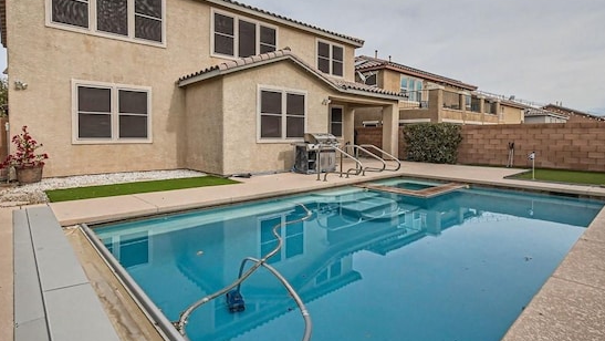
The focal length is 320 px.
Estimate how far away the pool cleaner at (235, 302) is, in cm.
378.1
